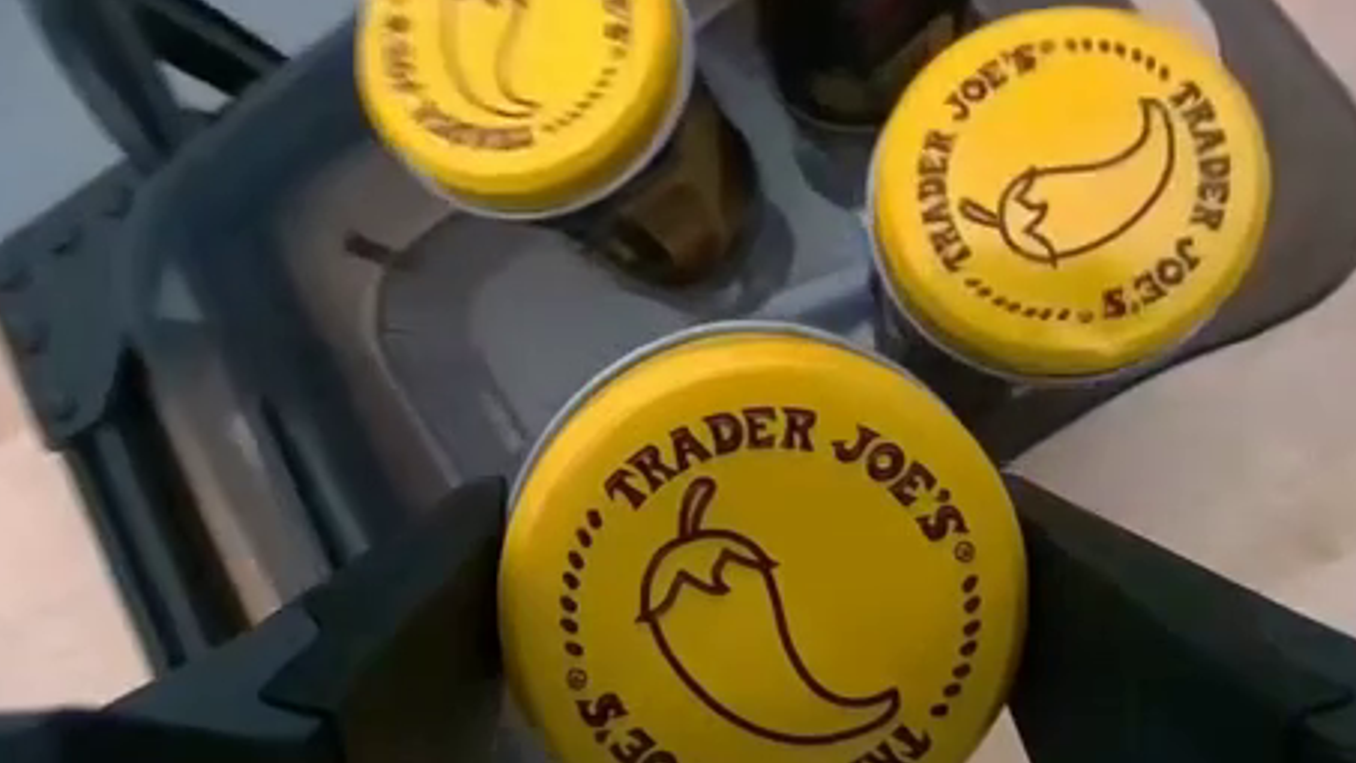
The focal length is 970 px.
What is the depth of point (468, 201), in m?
0.143
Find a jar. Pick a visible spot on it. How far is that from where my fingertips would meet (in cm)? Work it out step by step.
Where the fingertips would meet: pixel (738, 536), depth ≈ 11.0 cm
Jar: pixel (761, 584), depth ≈ 8.5 cm
Forward = object depth − fingertip depth = 8.5 − 11.0 = -2.5 cm
Right of the fingertips ≈ 0.0 cm
Down from the fingertips ≈ 0.0 cm
Total distance = √(forward² + right² + down²) = √((-2.5)² + 0.0² + 0.0²) = 2.5 cm
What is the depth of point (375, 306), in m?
0.263
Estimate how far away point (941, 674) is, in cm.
8.5
